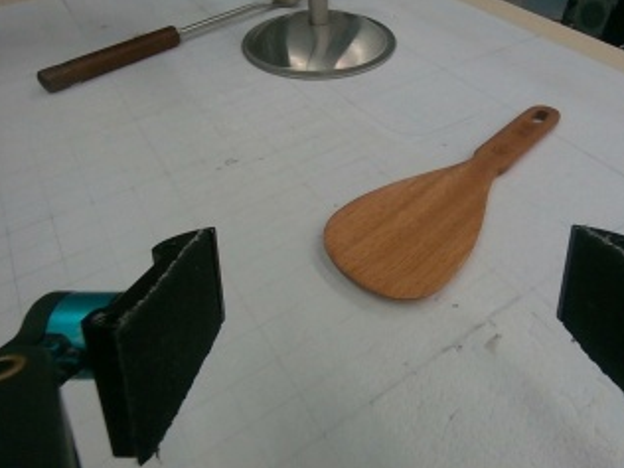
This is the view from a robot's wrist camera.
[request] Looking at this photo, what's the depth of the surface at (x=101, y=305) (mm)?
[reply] 75 mm
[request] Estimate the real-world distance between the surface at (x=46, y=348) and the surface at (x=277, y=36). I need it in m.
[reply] 0.401 m
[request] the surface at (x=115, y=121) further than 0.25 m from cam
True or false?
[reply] true
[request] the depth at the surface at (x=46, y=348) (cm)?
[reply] 6.6 cm
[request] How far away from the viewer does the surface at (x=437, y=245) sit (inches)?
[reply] 8.9 in
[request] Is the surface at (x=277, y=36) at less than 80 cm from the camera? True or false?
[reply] true
